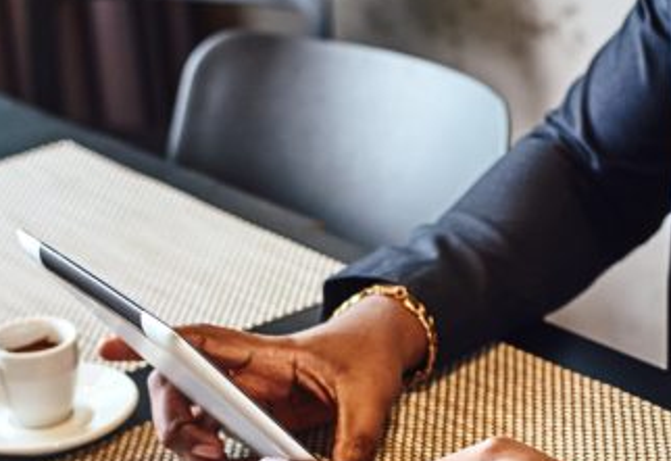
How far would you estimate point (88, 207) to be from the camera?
65.9 inches

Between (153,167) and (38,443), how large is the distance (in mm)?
576

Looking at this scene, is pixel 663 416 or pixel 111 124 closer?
pixel 663 416

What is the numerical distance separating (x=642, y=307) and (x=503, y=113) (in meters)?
1.03

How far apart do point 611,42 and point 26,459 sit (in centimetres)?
66

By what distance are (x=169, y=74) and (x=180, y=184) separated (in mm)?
1658

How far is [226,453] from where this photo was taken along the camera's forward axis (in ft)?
3.89

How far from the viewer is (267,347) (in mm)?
1260

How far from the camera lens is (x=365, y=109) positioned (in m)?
1.88

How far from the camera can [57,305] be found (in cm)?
148

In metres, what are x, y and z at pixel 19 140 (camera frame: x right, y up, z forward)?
(-0.32, 0.09, 1.86)

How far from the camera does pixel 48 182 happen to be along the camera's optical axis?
1740 mm

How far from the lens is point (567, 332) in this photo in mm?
1413

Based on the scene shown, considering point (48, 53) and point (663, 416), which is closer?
point (663, 416)

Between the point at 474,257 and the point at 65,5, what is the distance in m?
1.98

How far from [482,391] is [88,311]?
1.13ft

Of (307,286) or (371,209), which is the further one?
(371,209)

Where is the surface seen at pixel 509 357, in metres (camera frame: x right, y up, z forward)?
(0.13, -0.10, 1.36)

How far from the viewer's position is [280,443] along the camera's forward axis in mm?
1070

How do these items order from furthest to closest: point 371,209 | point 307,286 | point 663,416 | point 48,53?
point 48,53 > point 371,209 > point 307,286 > point 663,416

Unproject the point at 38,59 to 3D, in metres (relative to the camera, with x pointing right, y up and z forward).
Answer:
(-0.47, 0.27, 2.92)

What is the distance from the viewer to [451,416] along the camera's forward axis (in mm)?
1264

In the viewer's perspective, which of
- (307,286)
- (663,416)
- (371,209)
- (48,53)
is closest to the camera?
(663,416)
